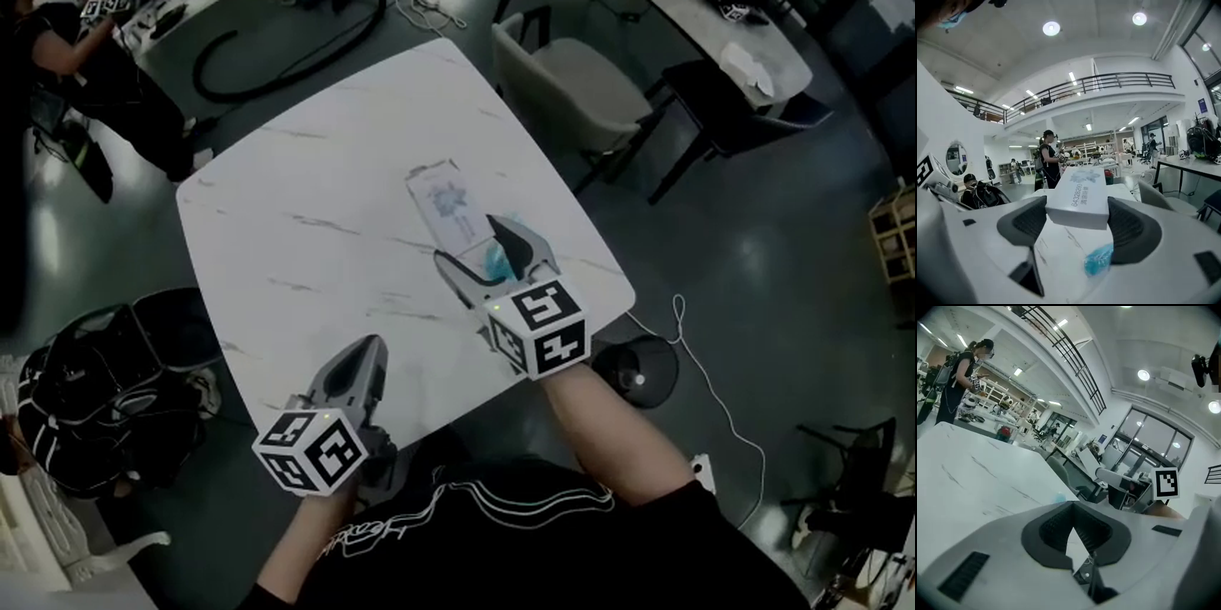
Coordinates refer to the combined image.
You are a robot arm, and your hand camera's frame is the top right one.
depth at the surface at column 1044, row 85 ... 4.83 meters
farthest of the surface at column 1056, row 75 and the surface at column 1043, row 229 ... the surface at column 1056, row 75
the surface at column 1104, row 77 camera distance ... 2.63 meters
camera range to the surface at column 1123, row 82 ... 2.42 meters
